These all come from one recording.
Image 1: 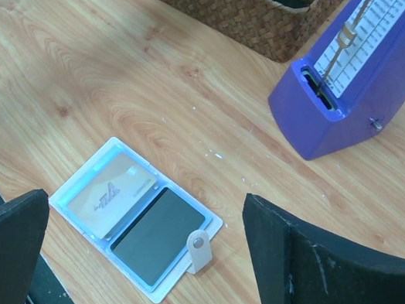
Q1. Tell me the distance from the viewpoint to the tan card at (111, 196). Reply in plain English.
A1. Roughly 0.338 metres from the viewpoint.

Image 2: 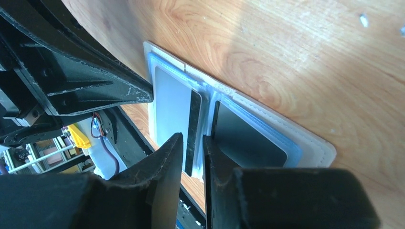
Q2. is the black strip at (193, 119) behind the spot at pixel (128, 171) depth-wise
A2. yes

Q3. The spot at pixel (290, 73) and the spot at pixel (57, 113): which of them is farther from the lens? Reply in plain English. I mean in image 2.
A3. The spot at pixel (57, 113), it's more distant.

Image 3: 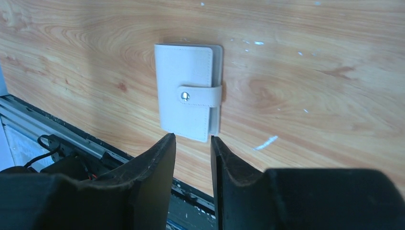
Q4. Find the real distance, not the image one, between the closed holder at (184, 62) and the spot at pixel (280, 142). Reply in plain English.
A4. Around 0.133 metres.

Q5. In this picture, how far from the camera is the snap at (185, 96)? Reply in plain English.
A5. About 0.225 metres.

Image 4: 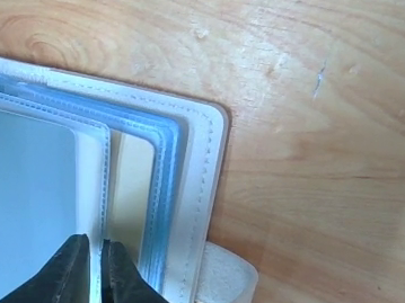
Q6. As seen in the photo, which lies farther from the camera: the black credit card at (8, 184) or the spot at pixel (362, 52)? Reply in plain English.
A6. The black credit card at (8, 184).

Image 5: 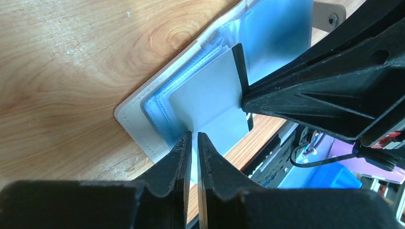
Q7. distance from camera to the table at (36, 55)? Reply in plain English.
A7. It's roughly 0.080 metres from the lens.

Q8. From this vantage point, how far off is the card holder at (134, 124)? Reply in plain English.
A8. I'd estimate 0.122 metres.

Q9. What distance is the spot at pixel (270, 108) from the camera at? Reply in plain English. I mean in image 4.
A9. Close to 0.127 metres.

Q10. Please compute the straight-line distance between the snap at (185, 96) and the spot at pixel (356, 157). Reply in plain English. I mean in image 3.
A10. I get 0.178 metres.

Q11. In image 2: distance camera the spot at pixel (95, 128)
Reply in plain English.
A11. Approximately 0.455 metres.

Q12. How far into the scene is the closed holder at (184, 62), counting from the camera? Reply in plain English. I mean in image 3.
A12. 0.215 metres, roughly.

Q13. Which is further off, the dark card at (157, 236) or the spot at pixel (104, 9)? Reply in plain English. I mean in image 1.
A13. The spot at pixel (104, 9), I'd say.

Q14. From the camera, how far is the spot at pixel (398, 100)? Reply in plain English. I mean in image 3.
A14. About 0.164 metres.

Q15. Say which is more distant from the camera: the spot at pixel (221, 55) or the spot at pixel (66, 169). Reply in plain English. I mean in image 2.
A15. the spot at pixel (66, 169)

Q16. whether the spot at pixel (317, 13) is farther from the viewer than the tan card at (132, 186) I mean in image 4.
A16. no

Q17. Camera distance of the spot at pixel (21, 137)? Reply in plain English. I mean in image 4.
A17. The spot at pixel (21, 137) sits about 0.150 metres away.

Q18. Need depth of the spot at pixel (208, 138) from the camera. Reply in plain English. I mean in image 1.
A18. It's 0.388 metres away.

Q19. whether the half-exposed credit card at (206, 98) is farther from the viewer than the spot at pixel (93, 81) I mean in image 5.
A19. yes

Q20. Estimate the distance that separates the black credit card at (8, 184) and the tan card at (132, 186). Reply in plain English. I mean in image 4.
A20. I'd say 0.050 metres.

